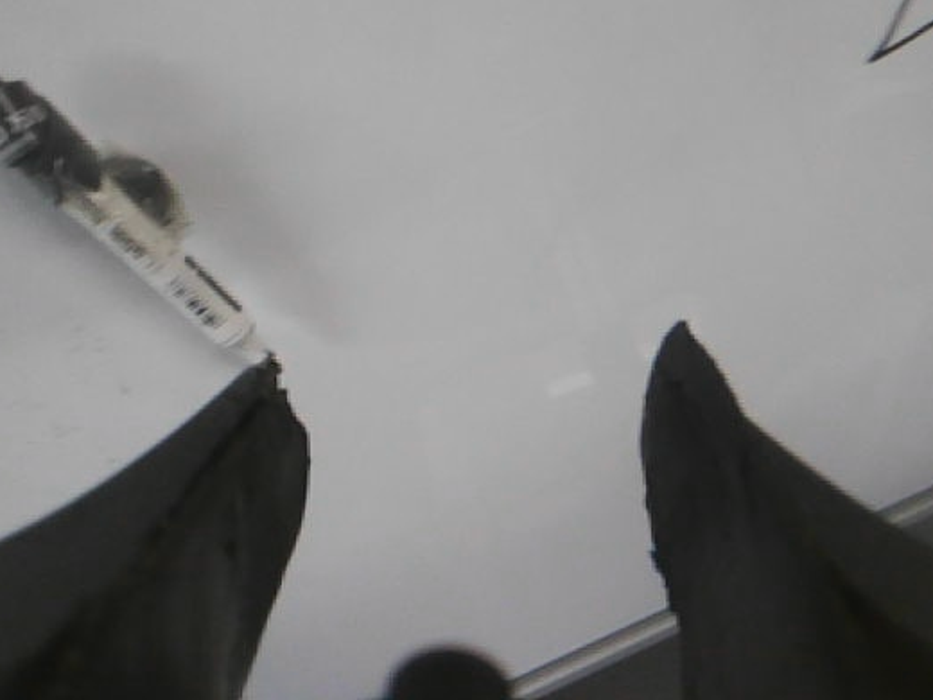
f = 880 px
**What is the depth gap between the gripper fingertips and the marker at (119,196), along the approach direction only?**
Approx. 17.0 centimeters.

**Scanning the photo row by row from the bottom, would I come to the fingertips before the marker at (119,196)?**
Yes.

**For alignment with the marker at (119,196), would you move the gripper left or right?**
That's left.

